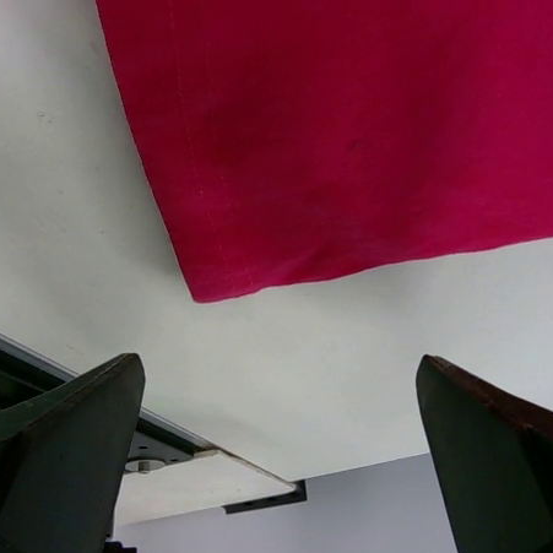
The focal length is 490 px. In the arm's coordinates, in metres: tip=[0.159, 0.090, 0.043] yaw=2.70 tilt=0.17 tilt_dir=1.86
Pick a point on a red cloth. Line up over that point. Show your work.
Red cloth: at (321, 140)
Where the gripper would land: (266, 269)
Gap right in the image: about 0.017 m
Gap up in the image: about 0.052 m
Image right, in the arm's axes = (cos(yaw), sin(yaw)) = (cos(2.70), sin(2.70)) = (-0.904, 0.427)
Image up, in the arm's axes = (-sin(yaw), cos(yaw)) = (-0.427, -0.904)
Move = gap right * image right + gap up * image up = 0.017 * (-0.904, 0.427) + 0.052 * (-0.427, -0.904) = (-0.038, -0.040) m
Goal = tip + move = (0.159, 0.090) + (-0.038, -0.040) = (0.121, 0.050) m
Distance to move = sqrt((-0.038)^2 + (-0.040)^2) = 0.055 m
Already lined up (within 0.02 m)? 0.055 >= 0.02, so no
